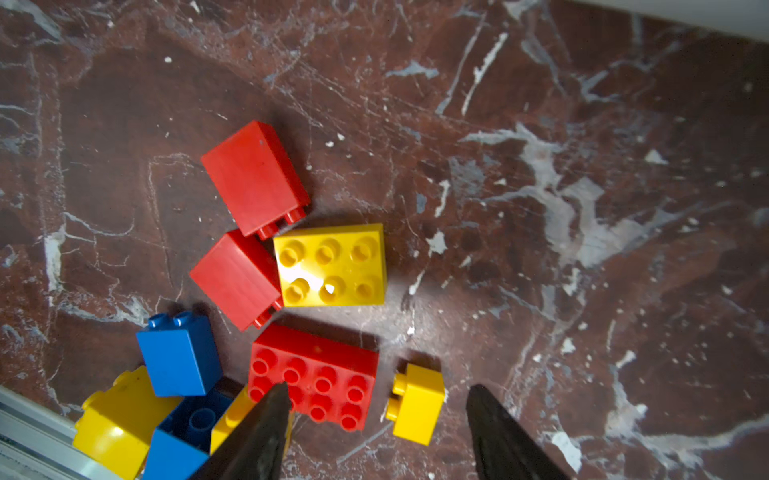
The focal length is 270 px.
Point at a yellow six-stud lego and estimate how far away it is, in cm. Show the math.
Pixel: (331, 265)
Edges: (278, 271), (385, 263)
Apparent size = sqrt((385 - 278)^2 + (271 - 263)^2) = 107 px
Real size: about 4.9 cm
Depth = focal length * real size / apparent size = 270 * 4.9 / 107 = 12.4 cm
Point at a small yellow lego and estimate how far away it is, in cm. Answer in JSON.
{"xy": [417, 401], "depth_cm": 13.6}
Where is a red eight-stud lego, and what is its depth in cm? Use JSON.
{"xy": [313, 376], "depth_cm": 13.7}
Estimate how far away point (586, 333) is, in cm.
13.4
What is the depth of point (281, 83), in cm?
12.5
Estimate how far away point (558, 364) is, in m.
0.139
